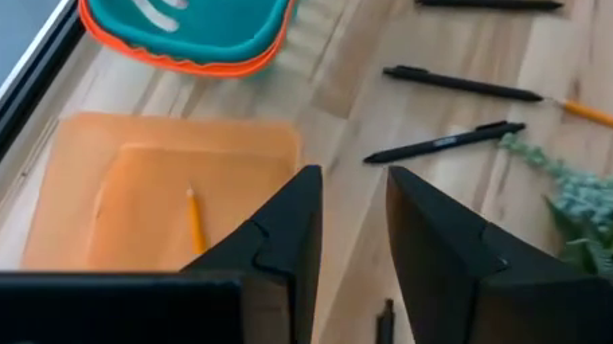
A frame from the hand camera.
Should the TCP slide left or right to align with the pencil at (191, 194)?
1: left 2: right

1

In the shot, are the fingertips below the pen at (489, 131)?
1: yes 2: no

1

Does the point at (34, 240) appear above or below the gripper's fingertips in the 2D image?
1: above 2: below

2

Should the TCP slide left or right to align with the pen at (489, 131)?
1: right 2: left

1

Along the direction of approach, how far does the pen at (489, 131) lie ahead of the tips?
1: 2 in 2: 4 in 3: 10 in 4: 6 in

3

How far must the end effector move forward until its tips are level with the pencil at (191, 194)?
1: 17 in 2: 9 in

2

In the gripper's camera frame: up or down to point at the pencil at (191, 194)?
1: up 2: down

2

